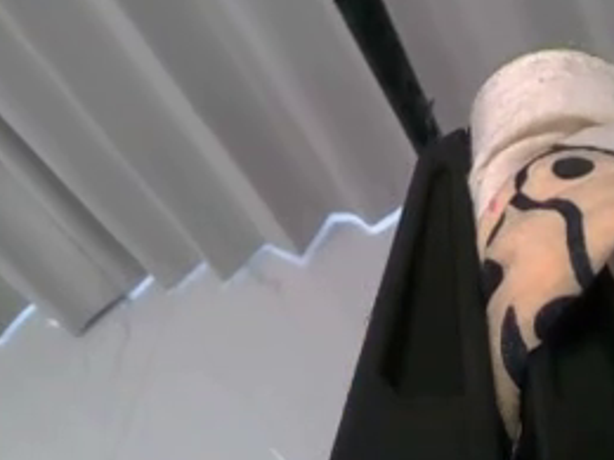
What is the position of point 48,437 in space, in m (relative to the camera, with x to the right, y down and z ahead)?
(-0.503, 0.410, 1.632)

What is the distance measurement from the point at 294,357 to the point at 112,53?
647 millimetres

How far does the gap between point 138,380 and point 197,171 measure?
439 millimetres

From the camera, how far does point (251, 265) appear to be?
169.8 centimetres

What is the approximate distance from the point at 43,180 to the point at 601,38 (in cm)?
112.7

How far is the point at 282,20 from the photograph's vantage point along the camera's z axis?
4.451ft

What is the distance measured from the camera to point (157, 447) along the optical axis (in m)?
1.471

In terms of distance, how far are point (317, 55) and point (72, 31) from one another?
433 millimetres

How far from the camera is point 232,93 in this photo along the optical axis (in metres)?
1.469

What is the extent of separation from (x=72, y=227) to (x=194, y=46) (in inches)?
20.84

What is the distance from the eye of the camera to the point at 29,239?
5.642 feet

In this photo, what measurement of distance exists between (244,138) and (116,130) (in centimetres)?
24.2

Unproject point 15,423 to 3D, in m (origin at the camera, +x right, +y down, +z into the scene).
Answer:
(-0.596, 0.400, 1.717)

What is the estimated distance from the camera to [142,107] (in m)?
1.498

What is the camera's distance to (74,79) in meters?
1.455

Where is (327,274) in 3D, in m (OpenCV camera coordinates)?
(0.047, 0.090, 1.573)

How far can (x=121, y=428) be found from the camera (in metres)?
1.550

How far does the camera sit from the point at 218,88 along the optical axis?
4.784 feet
